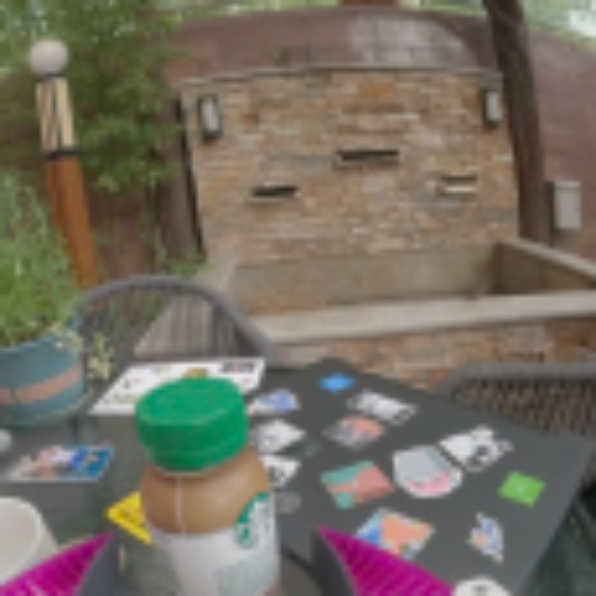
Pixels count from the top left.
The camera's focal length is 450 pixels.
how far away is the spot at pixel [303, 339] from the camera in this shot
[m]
Approx. 1.615 m
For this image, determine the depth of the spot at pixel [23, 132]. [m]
Approx. 2.730 m
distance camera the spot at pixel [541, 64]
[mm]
Approx. 3155 mm
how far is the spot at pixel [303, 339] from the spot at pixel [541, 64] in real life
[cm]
Approx. 356.3 cm
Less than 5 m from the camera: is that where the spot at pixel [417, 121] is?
Yes
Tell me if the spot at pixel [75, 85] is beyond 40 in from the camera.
Yes
